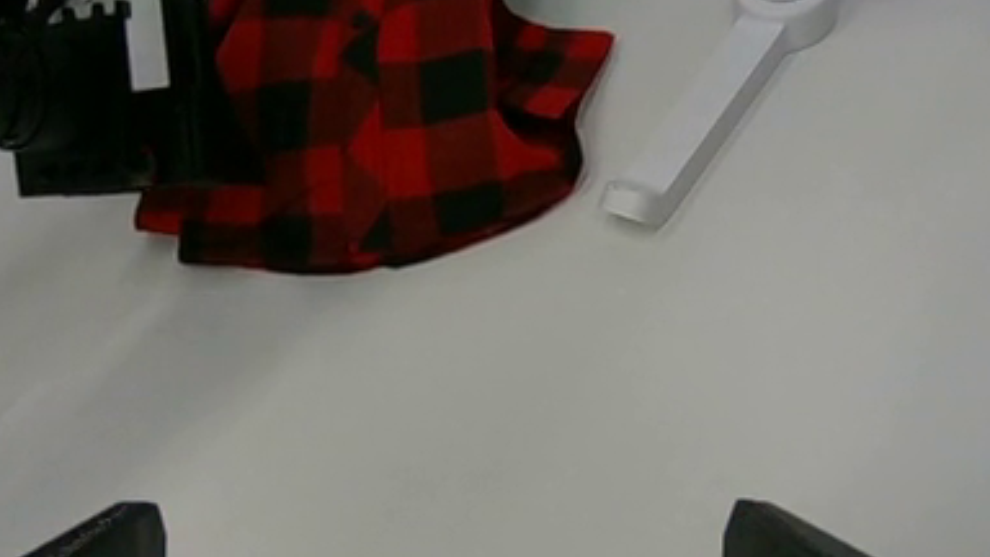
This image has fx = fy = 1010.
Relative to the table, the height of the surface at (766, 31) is 2 cm.
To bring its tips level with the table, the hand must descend 29 cm.
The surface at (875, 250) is 0 cm above the table.
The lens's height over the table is 42 cm.
